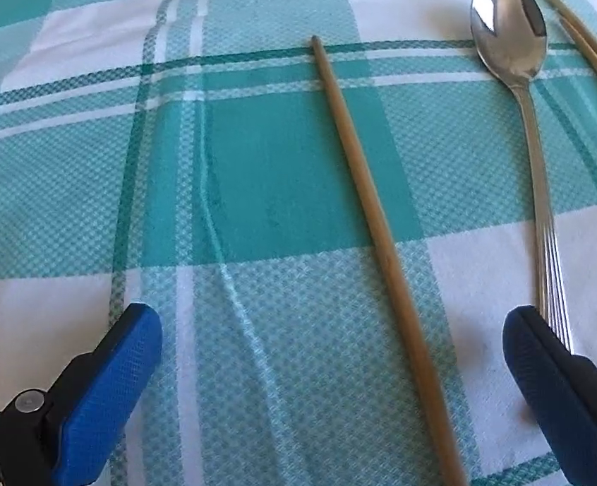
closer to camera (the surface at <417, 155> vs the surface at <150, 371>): The surface at <150, 371>
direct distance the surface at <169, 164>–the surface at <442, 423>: 0.121 metres
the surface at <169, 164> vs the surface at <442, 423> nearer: The surface at <442, 423>
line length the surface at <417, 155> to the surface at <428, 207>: 0.022 metres
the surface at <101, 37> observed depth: 0.188 metres
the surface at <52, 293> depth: 0.126 metres
